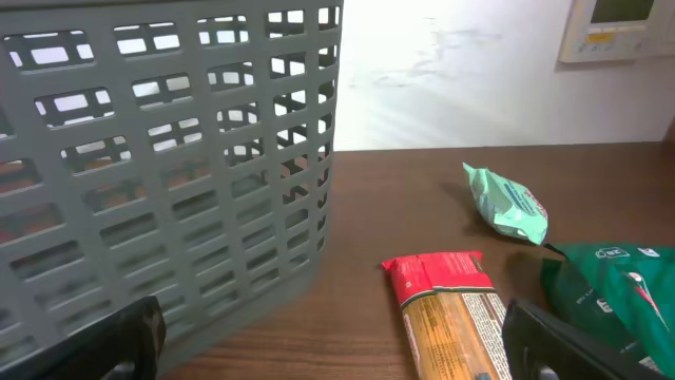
The left/right displacement of the green packet near (627, 270) relative to the tool tip is 0.20 meters to the right.
The gripper's remaining advance to be level with the green packet near (627, 270) is 0.12 meters.
The left-right offset of the mint-green plastic packet near (512, 210) with respect to the end effector is 0.19 meters to the right.
Counting only the direction the gripper points, the mint-green plastic packet near (512, 210) is ahead of the jaw tips by 0.25 meters.
